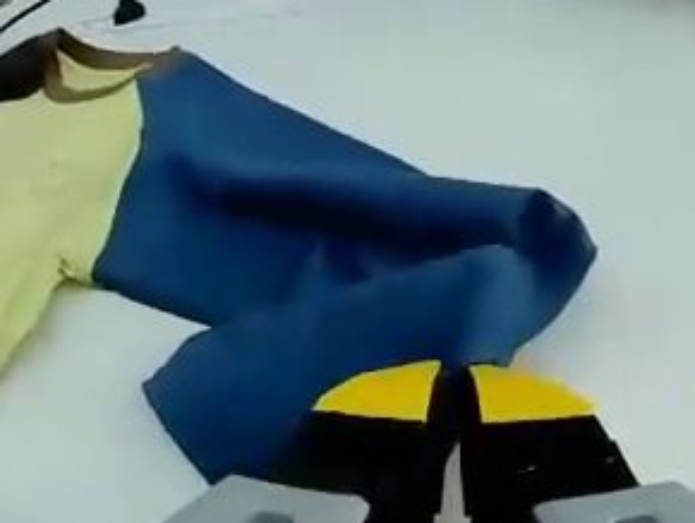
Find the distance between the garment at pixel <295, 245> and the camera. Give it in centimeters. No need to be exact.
Approx. 19 cm
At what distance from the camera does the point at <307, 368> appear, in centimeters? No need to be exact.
Approx. 14 cm
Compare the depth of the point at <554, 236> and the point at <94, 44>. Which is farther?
The point at <94, 44>
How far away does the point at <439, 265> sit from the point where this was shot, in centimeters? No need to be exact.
Approx. 15 cm
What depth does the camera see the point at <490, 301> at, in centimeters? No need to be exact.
Approx. 13 cm
